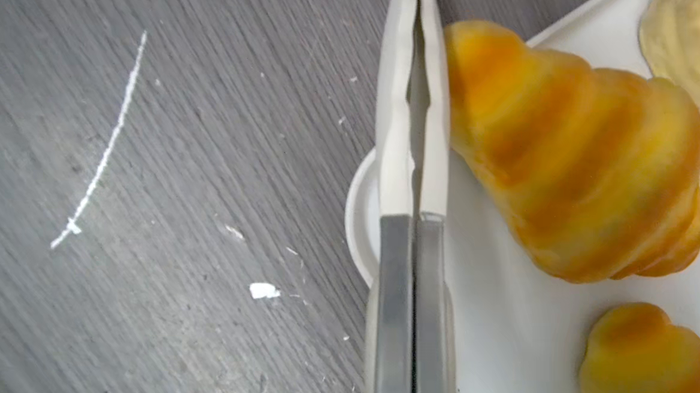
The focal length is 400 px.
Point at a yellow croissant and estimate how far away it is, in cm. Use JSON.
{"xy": [581, 143], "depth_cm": 13.4}
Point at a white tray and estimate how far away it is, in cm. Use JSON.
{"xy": [526, 316], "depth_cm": 19.1}
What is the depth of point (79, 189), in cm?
14.4
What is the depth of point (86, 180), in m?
0.14
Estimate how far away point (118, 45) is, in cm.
14.2
